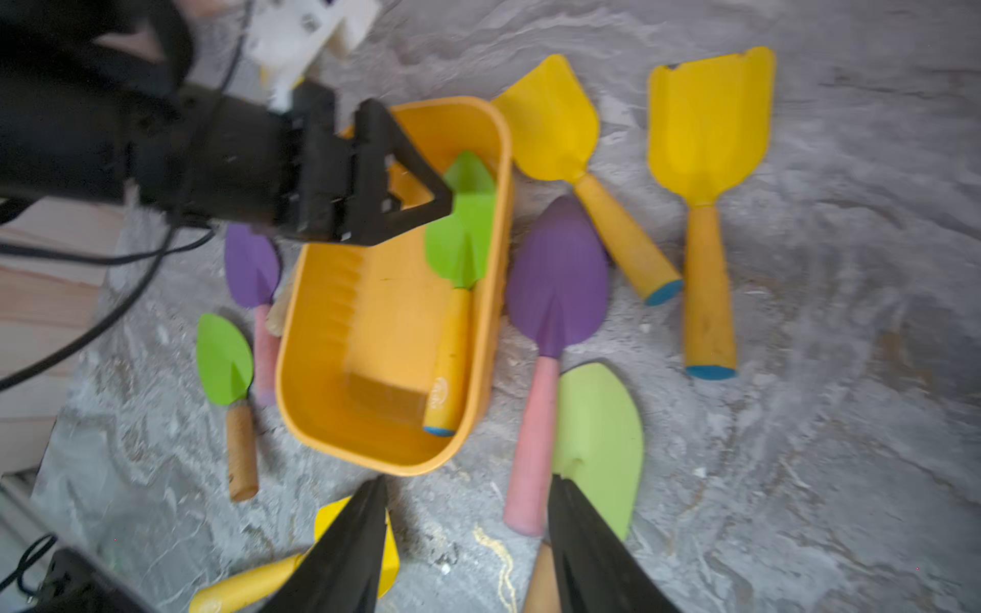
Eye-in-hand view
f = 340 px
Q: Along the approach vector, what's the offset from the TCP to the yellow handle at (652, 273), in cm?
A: 13.9 cm
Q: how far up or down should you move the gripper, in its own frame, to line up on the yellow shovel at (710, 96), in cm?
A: up 10.1 cm
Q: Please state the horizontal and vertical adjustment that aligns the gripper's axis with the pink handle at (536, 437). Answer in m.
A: right 0.041 m; down 0.085 m
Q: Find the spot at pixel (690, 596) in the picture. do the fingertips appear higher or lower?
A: higher
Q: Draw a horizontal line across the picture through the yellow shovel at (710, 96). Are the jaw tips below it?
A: yes
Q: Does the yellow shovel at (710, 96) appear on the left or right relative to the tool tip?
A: right
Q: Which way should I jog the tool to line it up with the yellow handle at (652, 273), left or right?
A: right
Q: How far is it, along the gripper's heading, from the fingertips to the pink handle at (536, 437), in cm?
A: 10.1 cm
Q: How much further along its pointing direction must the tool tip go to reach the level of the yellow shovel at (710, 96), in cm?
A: 21.0 cm
